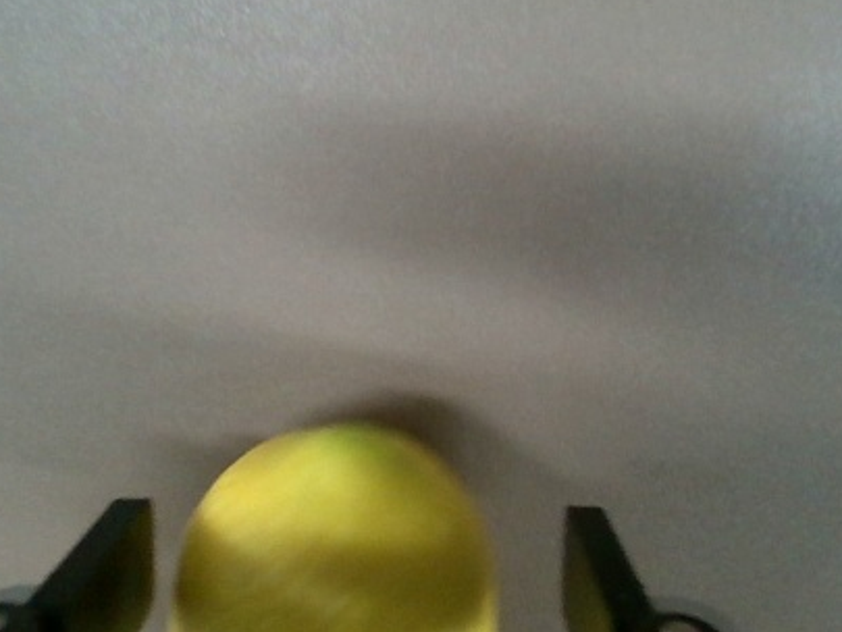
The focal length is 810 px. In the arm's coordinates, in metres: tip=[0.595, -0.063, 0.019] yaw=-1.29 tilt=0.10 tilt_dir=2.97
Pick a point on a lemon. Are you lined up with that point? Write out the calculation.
Lemon: pixel (335, 585)
Going straight down, the gripper lands at: (359, 554)
Offset right in the picture ≈ -0.001 m
Offset up in the picture ≈ 0.013 m (as if seen from straight overhead; perspective puts the point's pixel below the landing spot)
Picture right, in the arm's axes = (cos(yaw), sin(yaw)) = (cos(-1.29), sin(-1.29)) = (0.277, -0.961)
Picture up, in the arm's axes = (-sin(yaw), cos(yaw)) = (0.961, 0.277)
Move = offset right · picture right + offset up · picture up = -0.001 · (0.277, -0.961) + 0.013 · (0.961, 0.277) = (0.012, 0.005) m
Target = tip + move = (0.595, -0.063) + (0.012, 0.005) = (0.607, -0.058) m
Distance to move = √(0.012² + 0.005²) = 0.013 m
Lined up (within 0.02 m)? 0.013 < 0.02, so yes
